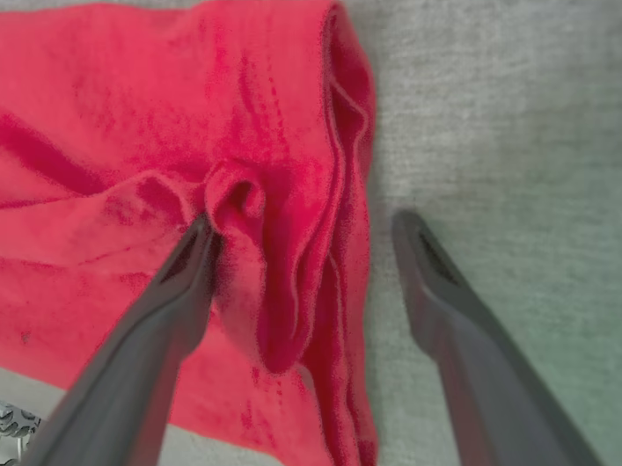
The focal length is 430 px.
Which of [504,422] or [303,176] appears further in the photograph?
[303,176]

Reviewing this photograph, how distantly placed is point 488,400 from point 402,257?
0.107ft

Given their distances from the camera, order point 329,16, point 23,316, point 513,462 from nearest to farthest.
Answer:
point 513,462, point 329,16, point 23,316

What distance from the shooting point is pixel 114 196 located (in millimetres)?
111

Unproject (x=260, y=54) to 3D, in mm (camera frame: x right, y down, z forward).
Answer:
(-11, -38, 88)

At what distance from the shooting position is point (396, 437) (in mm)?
117

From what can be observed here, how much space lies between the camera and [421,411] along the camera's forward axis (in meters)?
0.110

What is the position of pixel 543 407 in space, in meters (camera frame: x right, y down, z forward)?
(0.033, 0.025, 0.063)

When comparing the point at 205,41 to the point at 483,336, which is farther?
the point at 205,41

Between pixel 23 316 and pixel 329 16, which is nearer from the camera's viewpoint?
pixel 329 16

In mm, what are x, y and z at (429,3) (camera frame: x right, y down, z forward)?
(23, -45, 80)

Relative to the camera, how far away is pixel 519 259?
8.9 centimetres

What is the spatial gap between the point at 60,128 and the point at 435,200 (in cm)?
10.5

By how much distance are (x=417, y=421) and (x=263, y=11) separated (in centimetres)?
10.4

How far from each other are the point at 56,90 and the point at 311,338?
0.096 meters

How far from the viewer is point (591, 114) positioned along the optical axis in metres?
0.076

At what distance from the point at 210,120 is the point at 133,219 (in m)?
0.036

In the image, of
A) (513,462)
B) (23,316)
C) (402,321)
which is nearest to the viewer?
(513,462)

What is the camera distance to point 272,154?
3.85 inches

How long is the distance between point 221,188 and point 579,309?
3.16 inches

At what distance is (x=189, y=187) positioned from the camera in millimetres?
105

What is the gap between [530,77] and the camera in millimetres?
78

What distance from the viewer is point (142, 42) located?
10.0 cm
